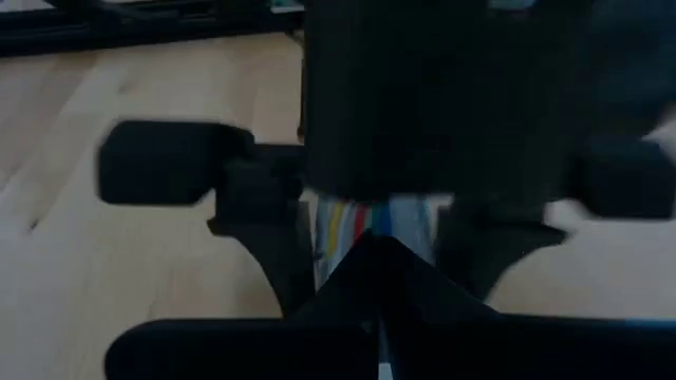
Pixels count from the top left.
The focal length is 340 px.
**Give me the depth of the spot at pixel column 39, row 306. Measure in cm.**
The camera is 18.6cm from the spot at pixel column 39, row 306.

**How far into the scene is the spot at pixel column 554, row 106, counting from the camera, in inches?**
2.6in from the camera.

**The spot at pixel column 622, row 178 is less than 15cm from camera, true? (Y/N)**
Y

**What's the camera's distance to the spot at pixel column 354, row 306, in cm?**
I'd say 6.2cm.

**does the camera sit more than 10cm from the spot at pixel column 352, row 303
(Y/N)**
N

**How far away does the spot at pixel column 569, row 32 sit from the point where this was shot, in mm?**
Roughly 61mm.

